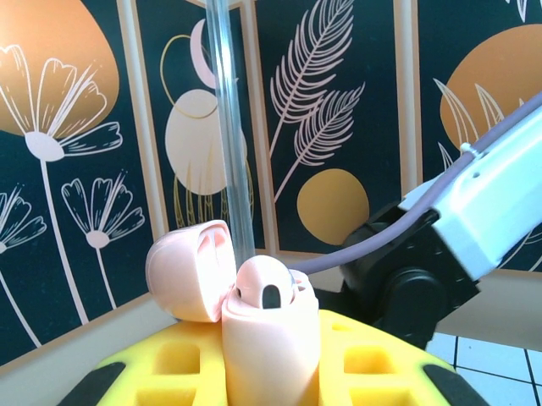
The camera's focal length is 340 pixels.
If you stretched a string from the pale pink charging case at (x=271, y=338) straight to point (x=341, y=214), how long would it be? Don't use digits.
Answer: Seventy-three centimetres
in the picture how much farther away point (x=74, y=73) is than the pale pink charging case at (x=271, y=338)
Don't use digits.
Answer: Forty-nine centimetres
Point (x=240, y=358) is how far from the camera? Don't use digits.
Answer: Six centimetres
